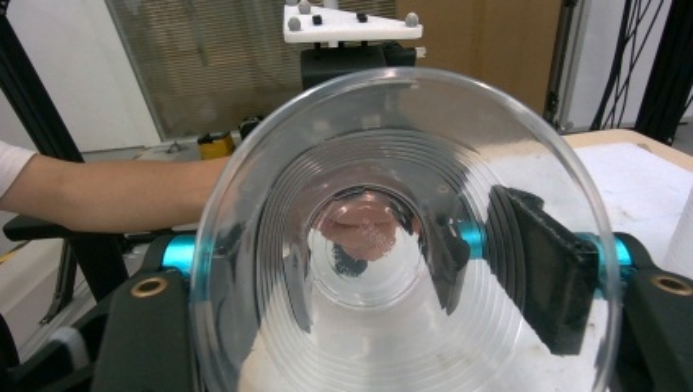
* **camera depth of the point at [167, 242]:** 8.4 cm
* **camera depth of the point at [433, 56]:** 160.3 cm
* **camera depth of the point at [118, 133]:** 235.4 cm
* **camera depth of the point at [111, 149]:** 240.5 cm
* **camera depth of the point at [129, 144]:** 240.1 cm
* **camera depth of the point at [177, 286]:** 6.5 cm
